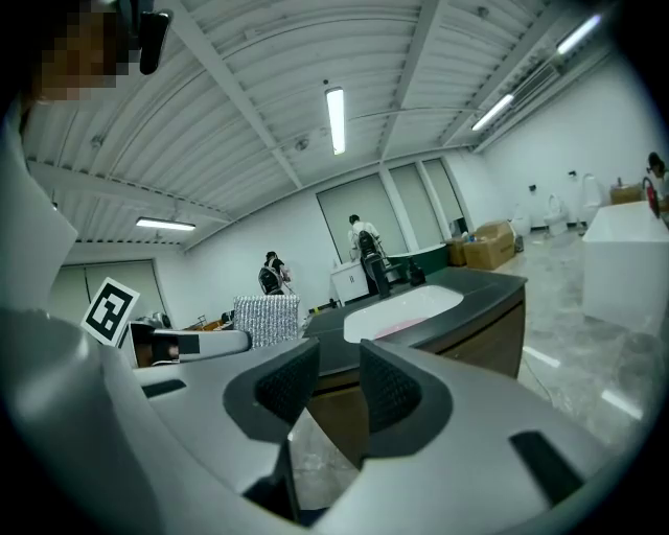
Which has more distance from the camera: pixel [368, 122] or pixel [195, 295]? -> pixel [195, 295]
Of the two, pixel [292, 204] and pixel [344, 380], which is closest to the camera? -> pixel [344, 380]
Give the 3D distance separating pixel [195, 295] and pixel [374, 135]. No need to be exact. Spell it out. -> five hundred sixty-four centimetres
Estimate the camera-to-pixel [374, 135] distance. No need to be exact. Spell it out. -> two hundred thirty-four centimetres
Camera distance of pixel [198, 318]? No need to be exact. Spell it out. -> three hundred forty-two centimetres
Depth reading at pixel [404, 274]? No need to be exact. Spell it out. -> two hundred eighty-six centimetres
